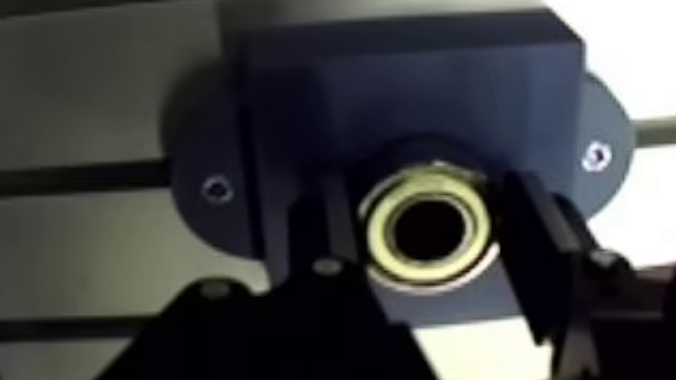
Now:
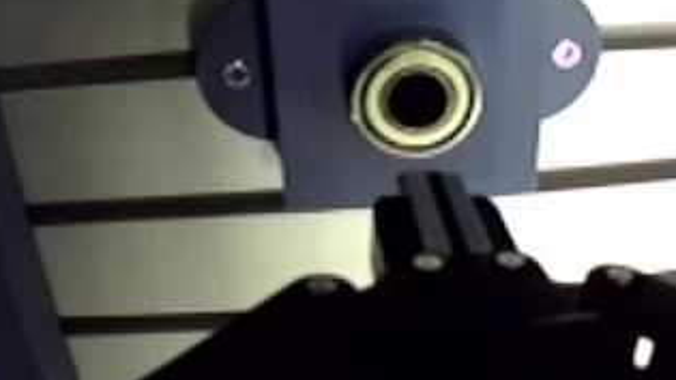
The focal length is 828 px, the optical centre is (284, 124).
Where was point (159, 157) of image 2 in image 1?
[129, 275]
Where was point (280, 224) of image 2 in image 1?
hidden
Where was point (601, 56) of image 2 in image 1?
[635, 155]
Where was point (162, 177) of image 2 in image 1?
[132, 295]
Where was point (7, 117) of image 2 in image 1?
out of view
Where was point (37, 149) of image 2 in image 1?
out of view
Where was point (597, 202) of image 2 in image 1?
hidden
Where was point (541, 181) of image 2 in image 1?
hidden
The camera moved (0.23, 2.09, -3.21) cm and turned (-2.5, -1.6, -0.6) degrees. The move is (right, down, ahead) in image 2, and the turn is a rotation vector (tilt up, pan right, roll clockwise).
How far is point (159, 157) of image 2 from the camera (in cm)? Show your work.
Same point in image 1: (129, 275)
Lens distortion: small
Corrected for the turn = (129, 275) rotated by (2.5, 1.6, 0.6) degrees = (152, 236)
Parallax in y = 236 - 157 = 79 px
Pixels from centre = 236 - 124 = 112 px
Depth = (focal length * move down - pixels from centre * move ahead) / parallax = (828 * 2.09 - 112 * (-3.21)) / 79 = (1730.52 - (-359.52)) / 79 = 2090.04 / 79 = 26.5 cm
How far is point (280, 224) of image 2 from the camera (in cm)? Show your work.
Same point in image 1: hidden, so can't triangulate
Depth ≈ 27.0 cm
